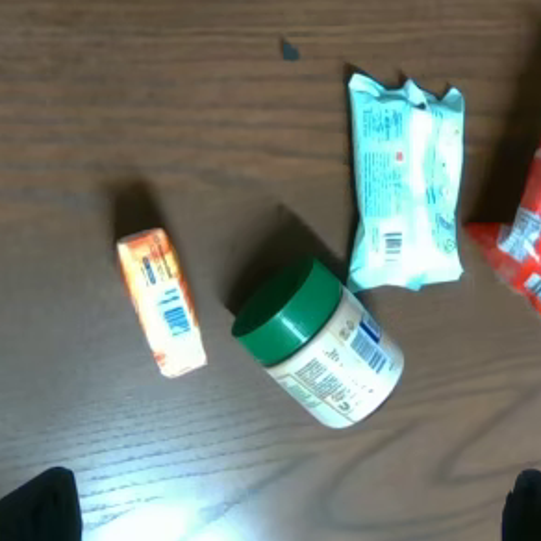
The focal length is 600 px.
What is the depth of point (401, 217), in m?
0.38
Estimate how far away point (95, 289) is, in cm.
34.3
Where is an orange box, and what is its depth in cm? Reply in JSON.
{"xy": [162, 299], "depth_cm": 30.5}
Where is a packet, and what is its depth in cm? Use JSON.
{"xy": [408, 123], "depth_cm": 37.4}
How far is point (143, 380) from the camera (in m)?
0.36
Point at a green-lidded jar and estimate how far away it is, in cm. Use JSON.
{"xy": [306, 328], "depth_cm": 31.8}
